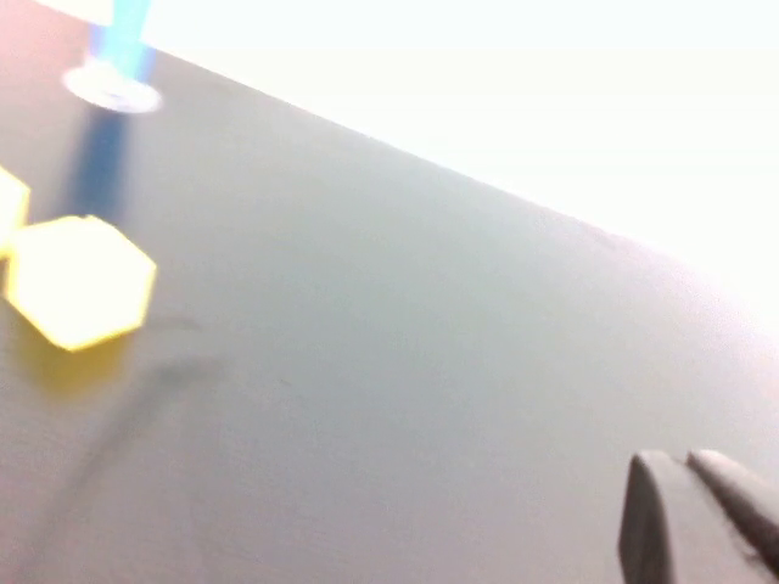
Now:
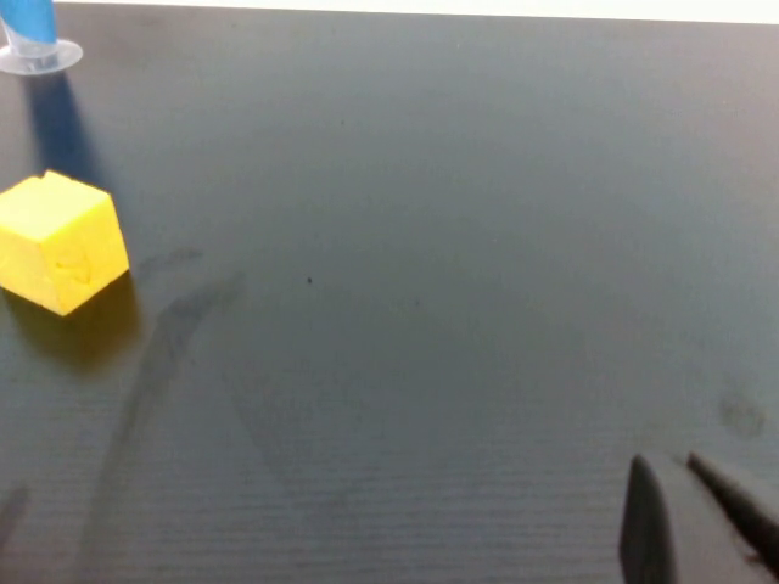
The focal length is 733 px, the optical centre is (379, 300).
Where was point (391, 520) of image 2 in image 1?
out of view
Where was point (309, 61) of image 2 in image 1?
[341, 179]
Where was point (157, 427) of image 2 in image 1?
[118, 480]
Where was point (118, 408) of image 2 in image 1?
[88, 451]
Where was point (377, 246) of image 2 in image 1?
[354, 371]
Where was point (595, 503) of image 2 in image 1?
out of view
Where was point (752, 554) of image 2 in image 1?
on the gripper
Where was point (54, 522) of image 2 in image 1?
out of view
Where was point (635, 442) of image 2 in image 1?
out of view
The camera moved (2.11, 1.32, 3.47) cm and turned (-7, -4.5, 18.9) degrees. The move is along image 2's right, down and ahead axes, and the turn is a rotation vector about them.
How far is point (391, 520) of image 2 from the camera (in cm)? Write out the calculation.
In image 1: out of view, so can't triangulate
Depth by eye ≈ 21.8 cm
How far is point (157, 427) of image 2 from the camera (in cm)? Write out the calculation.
In image 1: (118, 480)
Lens distortion: small
Without the rotation = (118, 480) rotated by (7, 4.5, -18.9) degrees = (240, 448)
Disparity in x = 240 - 157 = 83 px
Pixels from centre = 240 - 379 = -139 px
Depth = (focal length * move right - pixels from centre * move ahead) / disparity = (733 * 2.11 - (-139) * 3.47) / 83 = (1546.63 - (-482.33)) / 83 = 2028.96 / 83 = 24.4 cm
